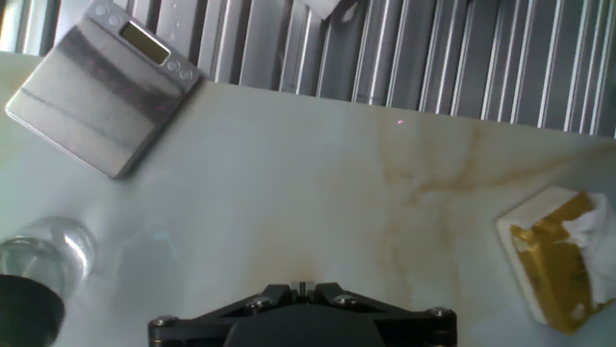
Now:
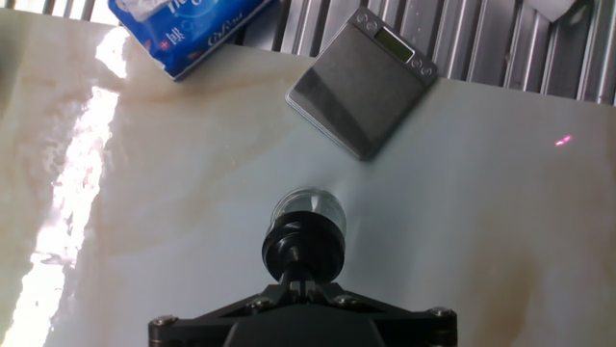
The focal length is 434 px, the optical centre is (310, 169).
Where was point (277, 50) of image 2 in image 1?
out of view
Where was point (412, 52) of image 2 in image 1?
[168, 52]
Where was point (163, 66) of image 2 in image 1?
out of view
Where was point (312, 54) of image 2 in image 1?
[42, 52]
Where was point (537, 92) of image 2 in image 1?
[311, 94]
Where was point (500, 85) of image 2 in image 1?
[274, 87]
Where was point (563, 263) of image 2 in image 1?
[338, 266]
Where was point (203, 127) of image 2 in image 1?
out of view
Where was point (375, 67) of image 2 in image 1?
[122, 71]
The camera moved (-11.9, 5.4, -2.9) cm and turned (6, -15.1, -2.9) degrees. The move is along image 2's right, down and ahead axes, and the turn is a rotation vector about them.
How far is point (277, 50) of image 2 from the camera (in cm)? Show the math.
In image 1: out of view, so can't triangulate
Depth by eye ≈ 45.5 cm
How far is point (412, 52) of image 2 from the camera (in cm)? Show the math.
In image 1: (168, 52)
Lens distortion: small
Without the rotation = (168, 52) rotated by (-6, 15.1, 2.9) degrees = (293, 100)
Disparity in x = 293 - 412 = -119 px
Pixels from centre = 293 - 310 = -17 px
Depth = (focal length × move right - pixels from centre × move ahead) / disparity = (434 × (-11.9) - (-17) × (-2.9)) / (-119) = (-5164.6 - 49.3) / (-119) = -5213.9 / (-119) = 43.8 cm
